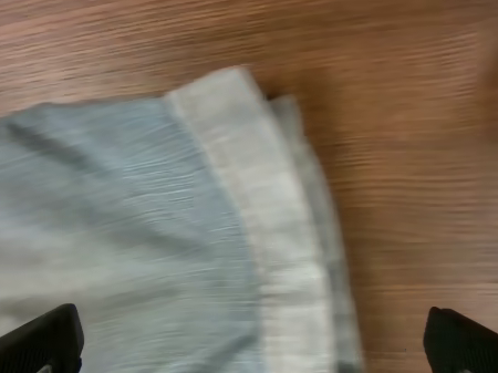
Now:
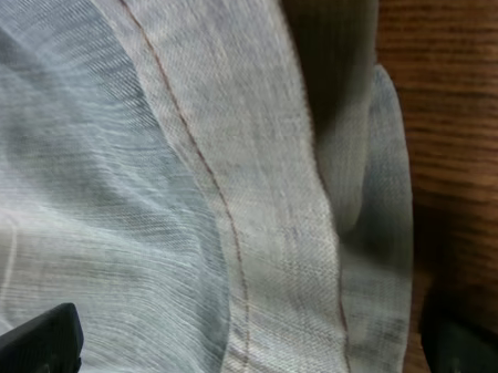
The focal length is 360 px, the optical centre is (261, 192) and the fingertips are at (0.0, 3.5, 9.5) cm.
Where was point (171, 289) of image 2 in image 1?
[205, 288]
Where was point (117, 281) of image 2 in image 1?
[154, 300]
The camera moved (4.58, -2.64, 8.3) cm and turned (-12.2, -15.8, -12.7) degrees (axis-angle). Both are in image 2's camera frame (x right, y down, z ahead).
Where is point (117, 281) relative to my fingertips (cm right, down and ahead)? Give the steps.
In image 1: (154, 300)
Lens distortion: small
With the camera's turn undone = (154, 300) rotated by (12.2, 15.8, 12.7) degrees = (247, 204)
Parallax in x = 247 - 117 = 130 px
Pixels from centre = 247 - 261 = -14 px
Depth = (focal length * move right - pixels from centre * move ahead) / parallax = (360 * 4.58 - (-14) * 8.3) / 130 = (1648.8 - (-116.2)) / 130 = 1765 / 130 = 13.6 cm
Right of the camera = (x - centre x) * depth / focal length = (117 - 261) * 13.6 / 360 = -5.4 cm
Down from the camera = (y - centre y) * depth / focal length = (281 - 192) * 13.6 / 360 = 3.4 cm
From the fingertips = (right, down, depth) - fingertips = (-5.4, 3.4, 13.6) - (0.0, 3.5, 9.5) = (-5.4, -0.1, 4.1) cm
Between the fingers? no
